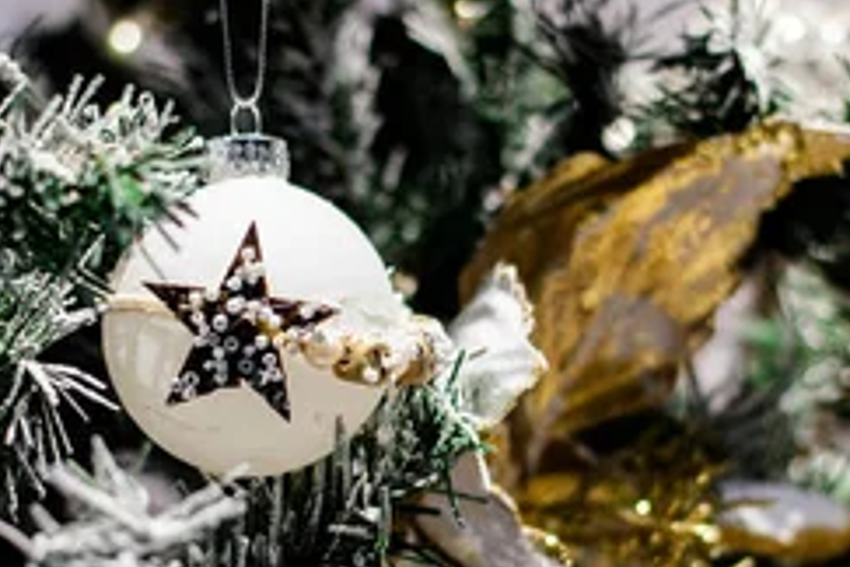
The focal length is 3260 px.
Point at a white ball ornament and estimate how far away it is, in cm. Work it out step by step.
Position in the image: (246, 320)
Edge pixels: (222, 474), (274, 141)
Size in pixels = √((274 − 222)² + (474 − 141)²) = 337 px
Real size ≈ 9.5 cm
Distance from the camera = focal length × real size ÷ size in pixels = 3260 × 9.5 ÷ 337 = 91.9 cm
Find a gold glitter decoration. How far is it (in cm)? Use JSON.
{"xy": [624, 502], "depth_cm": 112.0}
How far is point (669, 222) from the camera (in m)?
1.080
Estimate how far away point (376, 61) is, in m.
1.250
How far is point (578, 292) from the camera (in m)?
1.084
